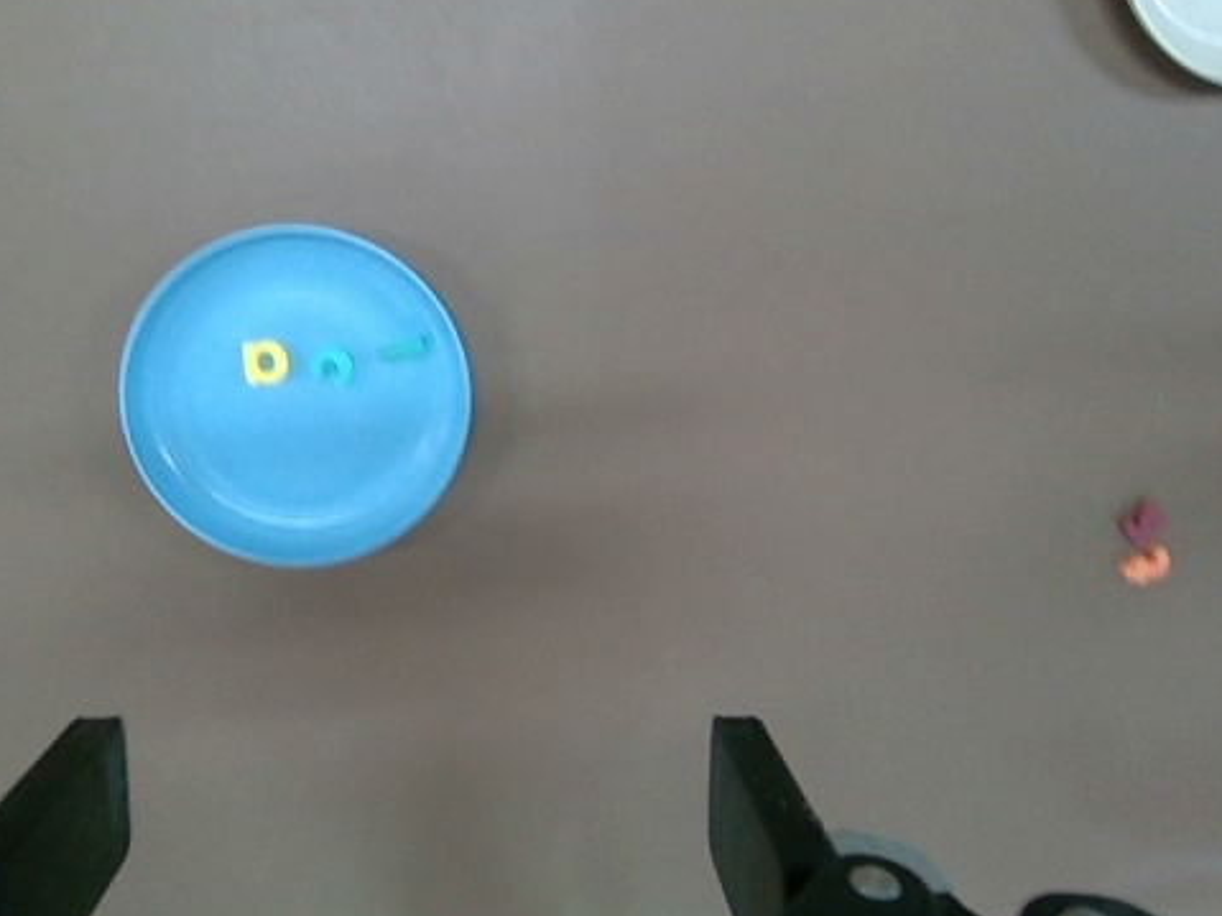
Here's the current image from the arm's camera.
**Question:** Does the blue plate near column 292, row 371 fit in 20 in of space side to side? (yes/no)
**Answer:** Yes.

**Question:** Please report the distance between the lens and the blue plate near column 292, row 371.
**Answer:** ~57.8 cm.

